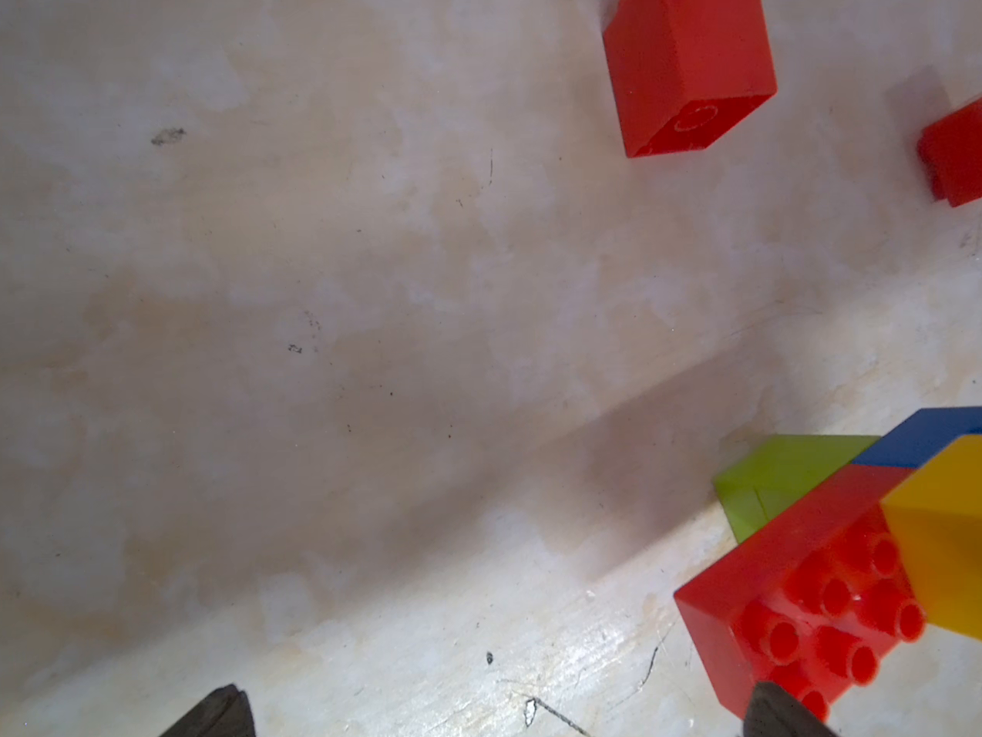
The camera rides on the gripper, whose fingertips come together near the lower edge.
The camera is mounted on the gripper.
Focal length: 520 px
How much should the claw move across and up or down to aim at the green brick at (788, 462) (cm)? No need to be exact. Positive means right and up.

(10, 0)

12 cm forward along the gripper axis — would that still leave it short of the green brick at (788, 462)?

no

